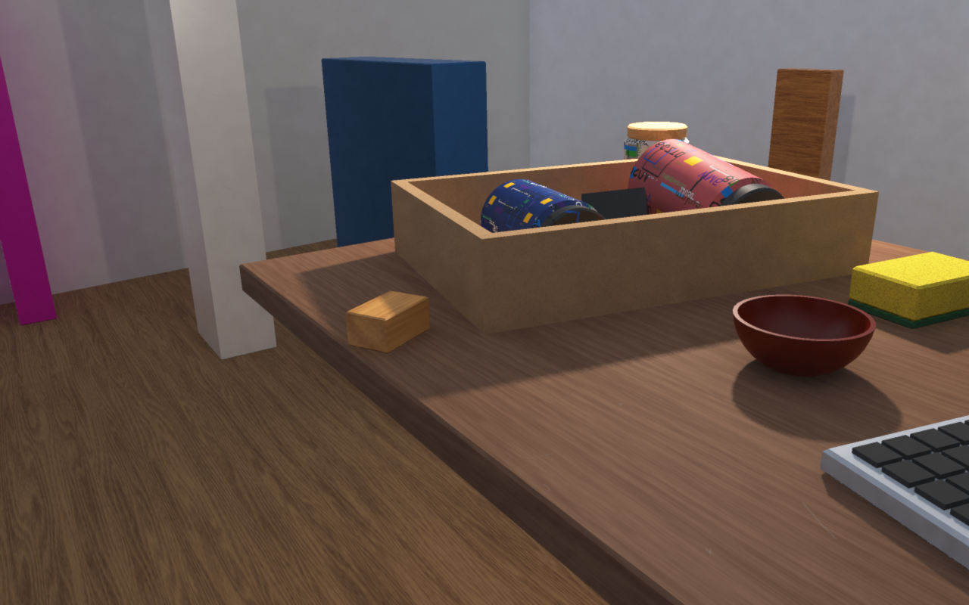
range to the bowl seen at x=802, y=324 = 55.7 cm.
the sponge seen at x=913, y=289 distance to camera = 58.1 cm.
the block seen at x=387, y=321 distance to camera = 56.0 cm.
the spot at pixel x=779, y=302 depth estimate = 56.0 cm.
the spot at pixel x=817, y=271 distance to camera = 70.3 cm.
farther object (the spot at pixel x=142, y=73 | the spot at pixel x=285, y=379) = The spot at pixel x=142, y=73.
